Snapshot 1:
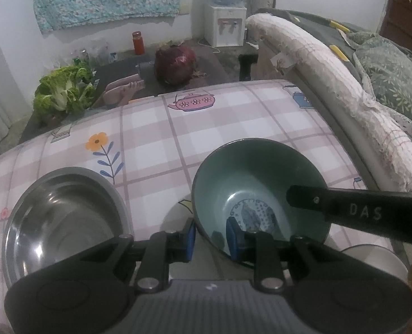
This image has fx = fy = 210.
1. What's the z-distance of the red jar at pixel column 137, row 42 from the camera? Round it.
55 inches
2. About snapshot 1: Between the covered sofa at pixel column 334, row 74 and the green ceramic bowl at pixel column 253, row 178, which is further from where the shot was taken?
the covered sofa
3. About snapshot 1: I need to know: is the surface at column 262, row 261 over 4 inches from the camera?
no
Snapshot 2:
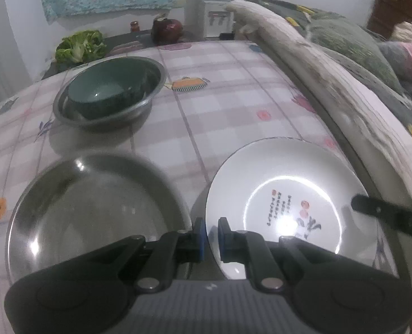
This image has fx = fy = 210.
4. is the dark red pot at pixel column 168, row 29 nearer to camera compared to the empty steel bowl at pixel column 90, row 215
no
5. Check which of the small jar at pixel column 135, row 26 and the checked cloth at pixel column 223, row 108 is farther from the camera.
the small jar
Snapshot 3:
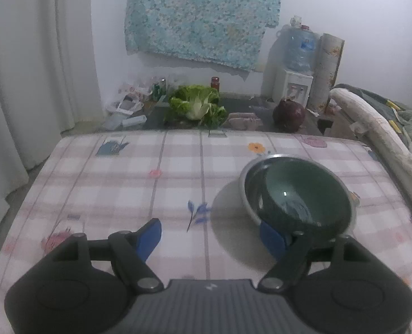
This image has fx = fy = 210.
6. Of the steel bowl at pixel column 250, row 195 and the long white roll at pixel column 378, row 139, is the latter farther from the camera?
yes
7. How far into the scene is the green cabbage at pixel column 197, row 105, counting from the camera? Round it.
22 inches
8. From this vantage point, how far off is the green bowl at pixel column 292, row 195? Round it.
11 inches
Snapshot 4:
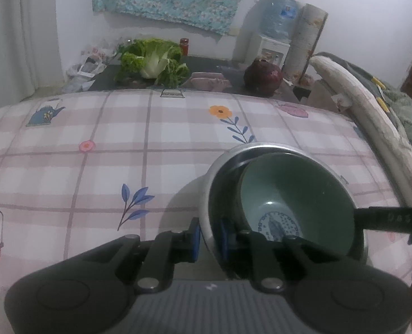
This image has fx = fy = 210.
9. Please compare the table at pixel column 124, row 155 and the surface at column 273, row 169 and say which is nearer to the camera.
the surface at column 273, row 169
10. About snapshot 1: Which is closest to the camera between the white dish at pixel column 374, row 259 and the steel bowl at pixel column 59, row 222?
the white dish
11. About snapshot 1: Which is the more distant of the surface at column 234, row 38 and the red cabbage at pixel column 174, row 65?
the surface at column 234, row 38
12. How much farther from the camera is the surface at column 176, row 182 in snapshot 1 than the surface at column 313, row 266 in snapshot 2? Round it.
7 inches
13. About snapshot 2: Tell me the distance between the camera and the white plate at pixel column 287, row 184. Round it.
8 inches
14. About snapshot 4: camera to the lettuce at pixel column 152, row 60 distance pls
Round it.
16 inches
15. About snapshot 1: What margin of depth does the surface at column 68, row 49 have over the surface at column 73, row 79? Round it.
37 inches
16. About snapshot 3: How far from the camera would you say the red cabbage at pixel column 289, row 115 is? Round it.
21 inches
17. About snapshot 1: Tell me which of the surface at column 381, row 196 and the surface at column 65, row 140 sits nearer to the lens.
the surface at column 381, row 196
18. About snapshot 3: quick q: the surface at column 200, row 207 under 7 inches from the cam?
no
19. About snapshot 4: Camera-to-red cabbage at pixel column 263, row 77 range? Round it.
18 inches
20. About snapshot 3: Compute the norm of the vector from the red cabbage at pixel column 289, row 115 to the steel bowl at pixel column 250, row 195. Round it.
15 inches
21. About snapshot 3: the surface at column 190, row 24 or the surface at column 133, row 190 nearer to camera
the surface at column 133, row 190
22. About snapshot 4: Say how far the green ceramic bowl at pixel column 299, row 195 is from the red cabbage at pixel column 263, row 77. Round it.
14 inches
